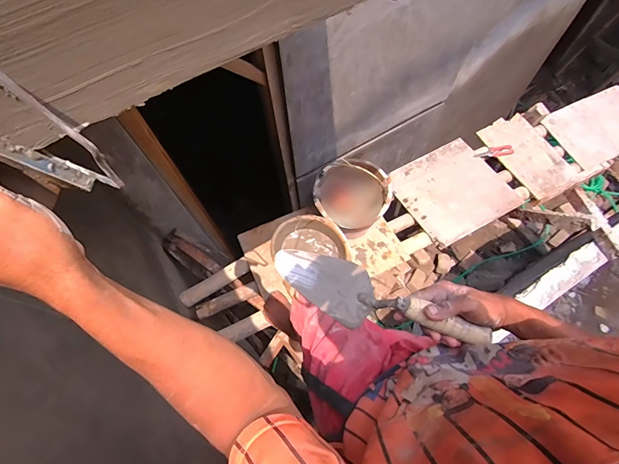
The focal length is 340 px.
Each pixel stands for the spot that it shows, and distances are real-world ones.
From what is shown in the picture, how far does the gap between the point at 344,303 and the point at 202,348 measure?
222mm

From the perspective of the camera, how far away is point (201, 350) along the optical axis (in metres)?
0.307

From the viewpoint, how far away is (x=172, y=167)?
1.225 metres

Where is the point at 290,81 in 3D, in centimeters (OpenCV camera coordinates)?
(-6.2, -49.5, 113.1)

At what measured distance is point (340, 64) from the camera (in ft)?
3.880

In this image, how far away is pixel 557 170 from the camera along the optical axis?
151.9 cm

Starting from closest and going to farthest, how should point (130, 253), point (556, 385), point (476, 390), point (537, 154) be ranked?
point (556, 385) → point (476, 390) → point (130, 253) → point (537, 154)

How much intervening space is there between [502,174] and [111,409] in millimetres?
1607

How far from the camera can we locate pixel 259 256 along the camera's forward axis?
4.341 ft

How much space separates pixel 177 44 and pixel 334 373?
1.727ft

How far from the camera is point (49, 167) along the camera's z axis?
0.260 meters

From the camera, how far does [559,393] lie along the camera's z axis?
0.824 ft

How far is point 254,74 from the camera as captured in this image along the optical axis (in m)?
1.081

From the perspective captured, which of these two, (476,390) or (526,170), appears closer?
(476,390)

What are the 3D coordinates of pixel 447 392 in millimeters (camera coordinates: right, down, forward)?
(136, 158, 339)

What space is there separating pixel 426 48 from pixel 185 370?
146.2 centimetres

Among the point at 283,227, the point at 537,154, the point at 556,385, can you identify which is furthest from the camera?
the point at 537,154

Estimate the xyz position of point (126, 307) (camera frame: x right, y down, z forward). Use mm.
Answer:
(-143, 59, 269)

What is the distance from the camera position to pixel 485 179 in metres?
1.495

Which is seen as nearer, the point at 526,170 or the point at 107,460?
the point at 107,460

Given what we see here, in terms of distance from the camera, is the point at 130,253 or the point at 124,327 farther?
the point at 130,253

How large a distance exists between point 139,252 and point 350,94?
962mm

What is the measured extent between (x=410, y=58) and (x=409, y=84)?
0.161m
